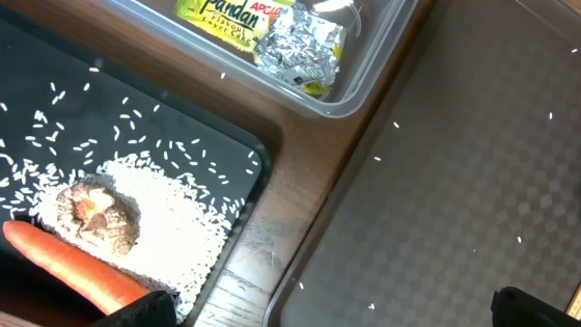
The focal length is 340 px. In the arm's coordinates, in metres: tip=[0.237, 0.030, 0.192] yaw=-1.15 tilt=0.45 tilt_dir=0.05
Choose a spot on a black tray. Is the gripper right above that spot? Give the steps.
Black tray: at (62, 115)
Going straight down, the gripper lands at: (293, 217)
Gap right in the picture ≈ -0.181 m
Gap up in the picture ≈ 0.082 m
Picture right, in the arm's axes = (cos(yaw), sin(yaw)) = (cos(-1.15), sin(-1.15)) = (0.408, -0.913)
Picture up, in the arm's axes = (-sin(yaw), cos(yaw)) = (0.913, 0.408)
Move = gap right · picture right + gap up · picture up = -0.181 · (0.408, -0.913) + 0.082 · (0.913, 0.408) = (0.001, 0.199) m
Target = tip + move = (0.237, 0.030) + (0.001, 0.199) = (0.238, 0.229) m
Length of the move = √(0.001² + 0.199²) = 0.199 m
Lined up (within 0.02 m)? 0.199 ≥ 0.02, so no
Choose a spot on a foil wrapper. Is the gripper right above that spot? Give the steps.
Foil wrapper: at (302, 47)
Going straight down, the gripper lands at: (293, 217)
Gap right in the picture ≈ 0.005 m
Gap up in the picture ≈ 0.141 m
Picture right, in the arm's axes = (cos(yaw), sin(yaw)) = (cos(-1.15), sin(-1.15)) = (0.408, -0.913)
Picture up, in the arm's axes = (-sin(yaw), cos(yaw)) = (0.913, 0.408)
Move = gap right · picture right + gap up · picture up = 0.005 · (0.408, -0.913) + 0.141 · (0.913, 0.408) = (0.131, 0.053) m
Target = tip + move = (0.237, 0.030) + (0.131, 0.053) = (0.368, 0.083) m
Length of the move = √(0.131² + 0.053²) = 0.141 m
Lined up (within 0.02 m)? 0.141 ≥ 0.02, so no
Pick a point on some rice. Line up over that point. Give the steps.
Rice: at (177, 212)
Going straight down, the gripper lands at: (293, 217)
Gap right in the picture ≈ -0.095 m
Gap up in the picture ≈ 0.005 m
Picture right, in the arm's axes = (cos(yaw), sin(yaw)) = (cos(-1.15), sin(-1.15)) = (0.408, -0.913)
Picture up, in the arm's axes = (-sin(yaw), cos(yaw)) = (0.913, 0.408)
Move = gap right · picture right + gap up · picture up = -0.095 · (0.408, -0.913) + 0.005 · (0.913, 0.408) = (-0.034, 0.089) m
Target = tip + move = (0.237, 0.030) + (-0.034, 0.089) = (0.203, 0.119) m
Length of the move = √((-0.034)² + 0.089²) = 0.095 m
Lined up before moving (within 0.02 m)? 0.095 ≥ 0.02, so no
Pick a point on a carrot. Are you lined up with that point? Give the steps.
Carrot: at (73, 269)
Going straight down, the gripper lands at: (293, 217)
Gap right in the picture ≈ -0.166 m
Gap up in the picture ≈ -0.035 m
Picture right, in the arm's axes = (cos(yaw), sin(yaw)) = (cos(-1.15), sin(-1.15)) = (0.408, -0.913)
Picture up, in the arm's axes = (-sin(yaw), cos(yaw)) = (0.913, 0.408)
Move = gap right · picture right + gap up · picture up = -0.166 · (0.408, -0.913) + (-0.035) · (0.913, 0.408) = (-0.100, 0.137) m
Target = tip + move = (0.237, 0.030) + (-0.100, 0.137) = (0.137, 0.167) m
Length of the move = √((-0.100)² + 0.137²) = 0.170 m
Lined up (within 0.02 m)? 0.170 ≥ 0.02, so no
